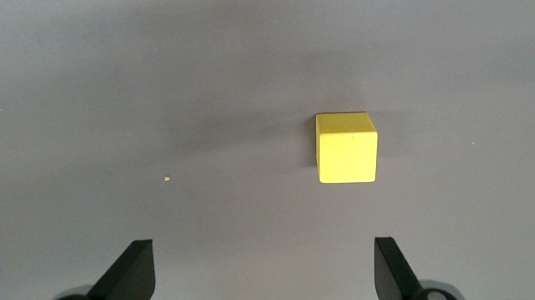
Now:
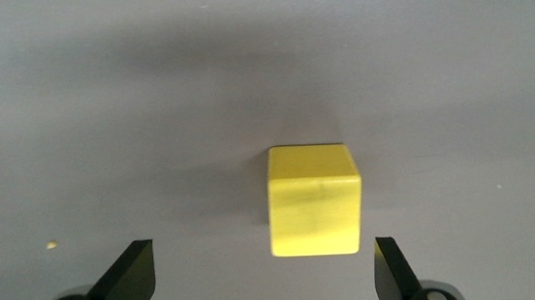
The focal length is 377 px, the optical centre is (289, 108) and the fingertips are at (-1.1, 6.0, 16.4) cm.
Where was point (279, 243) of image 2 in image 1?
[324, 174]
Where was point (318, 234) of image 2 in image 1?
[349, 169]
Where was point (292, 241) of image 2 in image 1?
[332, 173]
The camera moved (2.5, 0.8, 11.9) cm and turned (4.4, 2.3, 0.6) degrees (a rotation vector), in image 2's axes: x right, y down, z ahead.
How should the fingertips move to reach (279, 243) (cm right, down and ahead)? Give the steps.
Same point in image 1: (324, 174)
Lens distortion: small
Without the rotation = (324, 174) rotated by (-4.4, -2.3, -0.6) degrees = (310, 204)
Parallax in y = 204 - 243 = -39 px
Pixels from centre = 204 - 108 = 96 px
Depth = (focal length * move down - pixels from centre * move ahead) / parallax = (377 * 0.8 - 96 * 11.9) / (-39) = (301.6 - 1142.4) / (-39) = -840.8 / (-39) = 21.6 cm
Right of the camera = (x - centre x) * depth / focal length = (279 - 289) * 21.6 / 377 = -0.6 cm
Down from the camera = (y - centre y) * depth / focal length = (243 - 108) * 21.6 / 377 = 7.7 cm
Offset = (right, down, depth) - fingertips = (-0.6, 7.7, 21.6) - (-1.1, 6.0, 16.4) = (0.5, 1.7, 5.2) cm
Is that point where the fingertips would close? no
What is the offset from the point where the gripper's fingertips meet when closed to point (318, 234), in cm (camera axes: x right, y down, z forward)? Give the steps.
Same point in image 1: (349, 169)
Lens distortion: small
Without the rotation = (349, 169) rotated by (-4.4, -2.3, -0.6) degrees = (335, 198)
Parallax in y = 198 - 234 = -36 px
Pixels from centre = 198 - 108 = 90 px
Depth = (focal length * move down - pixels from centre * move ahead) / parallax = (377 * 0.8 - 90 * 11.9) / (-36) = (301.6 - 1071) / (-36) = -769.4 / (-36) = 21.4 cm
Right of the camera = (x - centre x) * depth / focal length = (318 - 289) * 21.4 / 377 = 1.6 cm
Down from the camera = (y - centre y) * depth / focal length = (234 - 108) * 21.4 / 377 = 7.2 cm
Offset = (right, down, depth) - fingertips = (1.6, 7.2, 21.4) - (-1.1, 6.0, 16.4) = (2.7, 1.2, 5.0) cm
Is that point where the fingertips would close? no
